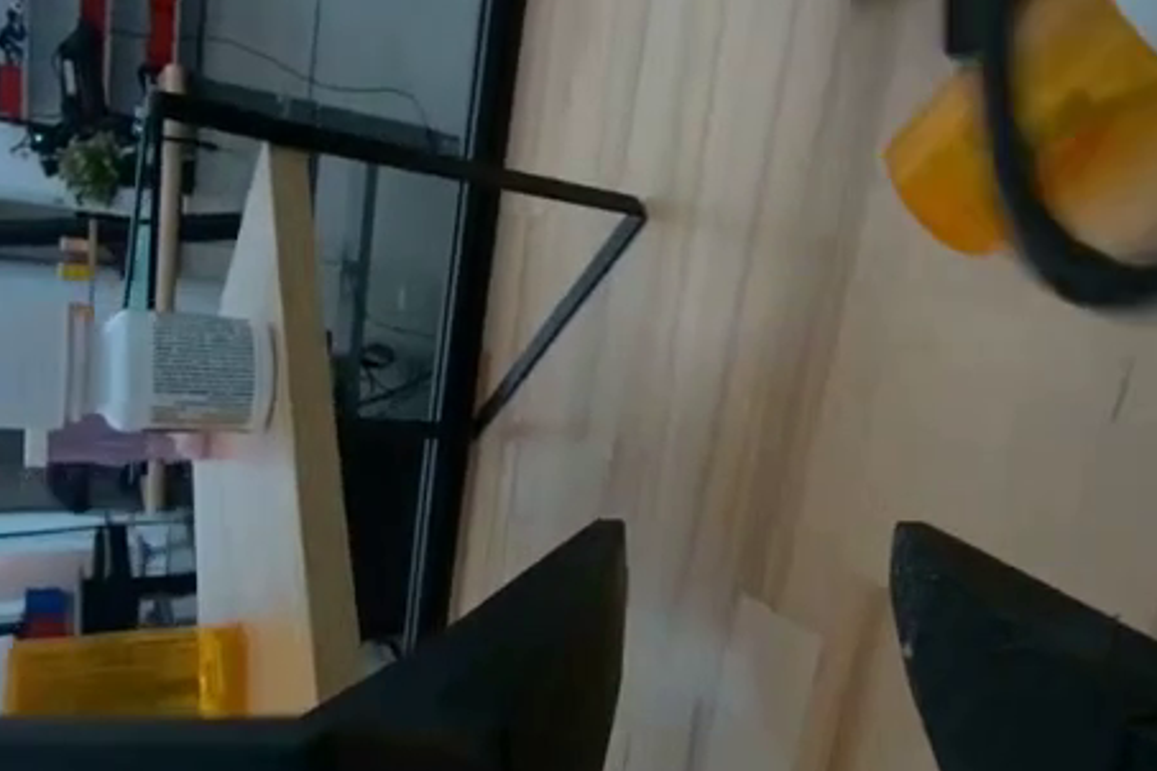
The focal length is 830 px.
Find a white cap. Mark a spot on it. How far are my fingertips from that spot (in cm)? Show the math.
Where the fingertips would meet: pixel (769, 565), depth ≈ 11.0 cm
White cap: pixel (26, 325), depth ≈ 21.0 cm
Ahead = object depth - fingertip depth = 21.0 - 11.0 = 10.0 cm
Right of the fingertips ≈ -18.1 cm
Down from the fingertips ≈ -4.4 cm
Total distance = √(ahead² + right² + down²) = √(10.0² + (-18.1)² + (-4.4)²) = 21.1 cm
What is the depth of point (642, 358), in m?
0.348
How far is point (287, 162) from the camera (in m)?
0.264
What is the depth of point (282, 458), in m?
0.228
